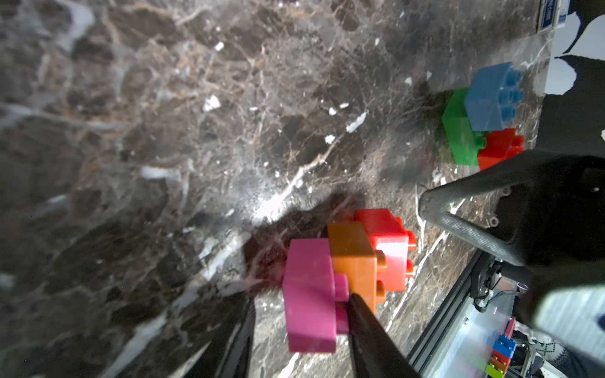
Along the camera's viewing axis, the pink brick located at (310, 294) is 7.9 cm out.
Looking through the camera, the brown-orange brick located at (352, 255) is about 9.2 cm away.
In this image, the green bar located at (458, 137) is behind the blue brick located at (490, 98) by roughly 4.3 cm.
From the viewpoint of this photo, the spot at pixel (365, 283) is 9.3 cm away.
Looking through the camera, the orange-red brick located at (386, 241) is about 10.6 cm away.
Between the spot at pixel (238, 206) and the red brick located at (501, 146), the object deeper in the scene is the red brick located at (501, 146).
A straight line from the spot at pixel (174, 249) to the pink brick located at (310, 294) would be 5.2 cm long.
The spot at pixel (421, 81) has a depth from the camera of 15.5 cm.
